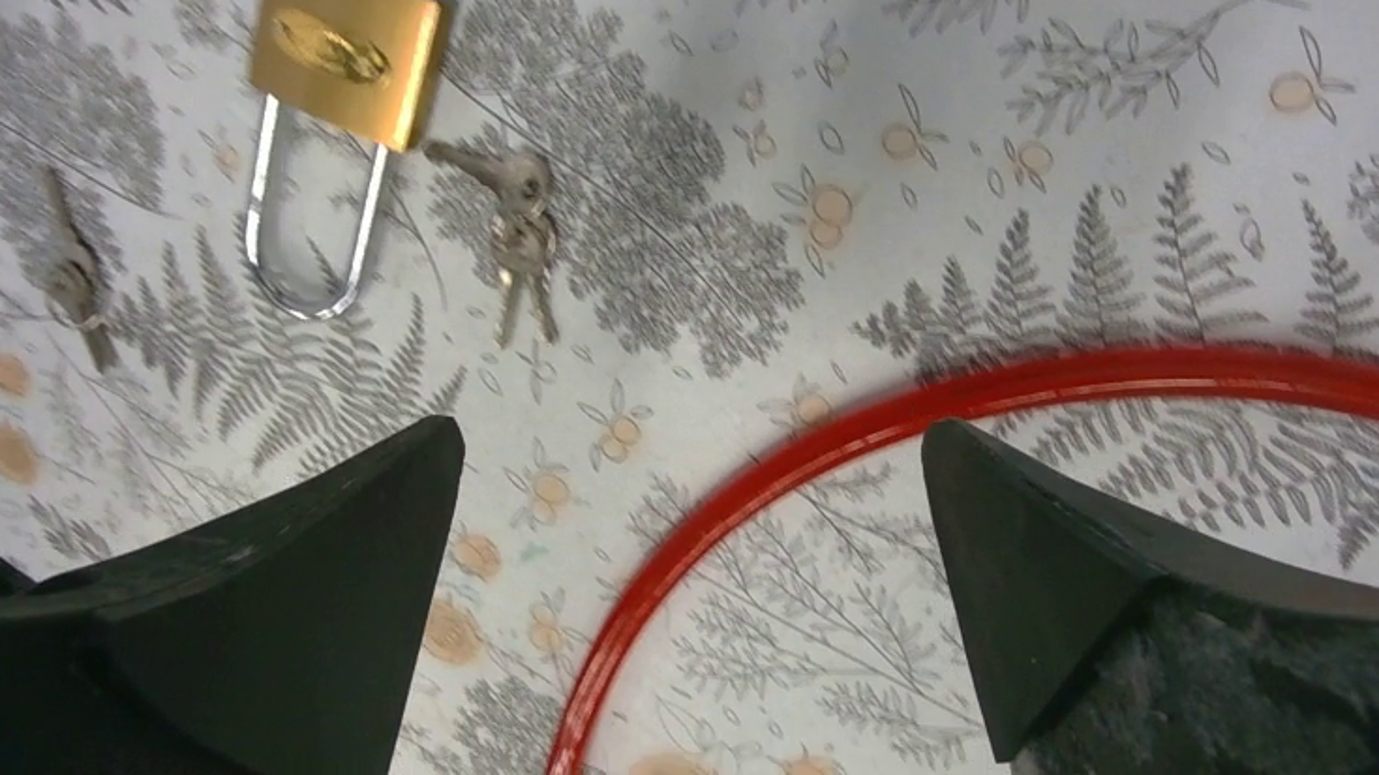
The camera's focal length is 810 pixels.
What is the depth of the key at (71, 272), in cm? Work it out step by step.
Real span ≈ 6.5 cm
Edges: (51, 170), (84, 339)
Span in pixels = √((84 − 51)² + (339 − 170)²) = 172 px
Depth = focal length × real span ÷ span in pixels = 810 × 6.5 ÷ 172 = 30.6 cm
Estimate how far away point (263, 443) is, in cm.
30.5
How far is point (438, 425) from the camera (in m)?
0.138
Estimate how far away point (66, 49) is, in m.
0.279
